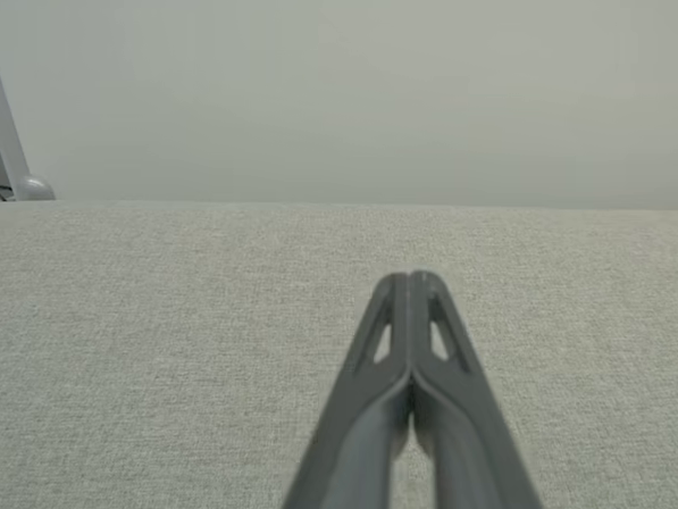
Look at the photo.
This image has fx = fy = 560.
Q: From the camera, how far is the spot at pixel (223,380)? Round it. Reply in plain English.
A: Approximately 28 cm.
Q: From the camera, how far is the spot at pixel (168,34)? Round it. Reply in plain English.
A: Approximately 61 cm.
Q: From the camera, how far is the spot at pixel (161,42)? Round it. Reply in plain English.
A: Approximately 62 cm.
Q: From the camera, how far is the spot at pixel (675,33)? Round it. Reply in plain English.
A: Approximately 56 cm.
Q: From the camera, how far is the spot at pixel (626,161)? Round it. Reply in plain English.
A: Approximately 65 cm.
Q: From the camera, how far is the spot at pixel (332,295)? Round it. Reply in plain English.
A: Approximately 34 cm.
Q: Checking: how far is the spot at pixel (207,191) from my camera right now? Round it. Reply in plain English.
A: Roughly 72 cm from the viewpoint.
